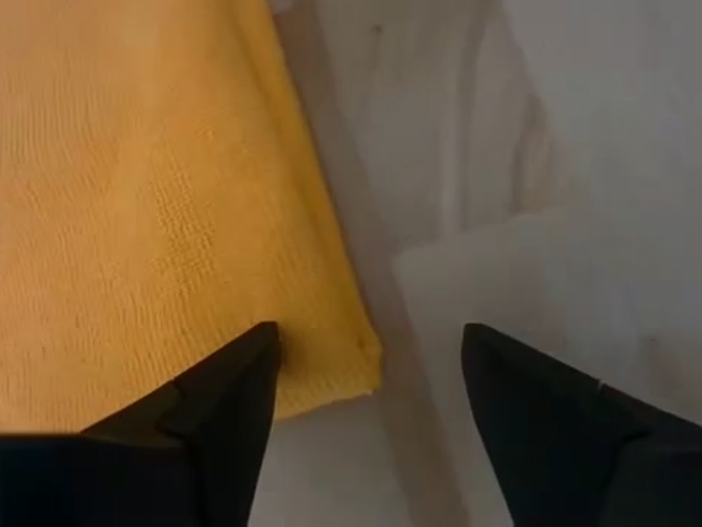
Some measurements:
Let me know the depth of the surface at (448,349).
I'd say 115 millimetres.
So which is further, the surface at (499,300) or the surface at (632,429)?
The surface at (499,300) sits farther back.
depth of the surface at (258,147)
Its depth is about 117 millimetres.
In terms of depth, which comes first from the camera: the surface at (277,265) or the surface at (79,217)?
The nearer one is the surface at (277,265).
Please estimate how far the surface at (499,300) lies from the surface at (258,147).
Just about 70 millimetres.
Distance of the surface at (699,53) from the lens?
Approximately 110 millimetres.
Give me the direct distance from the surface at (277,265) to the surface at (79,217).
Approximately 66 millimetres.
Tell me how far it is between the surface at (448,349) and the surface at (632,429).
Approximately 55 millimetres.
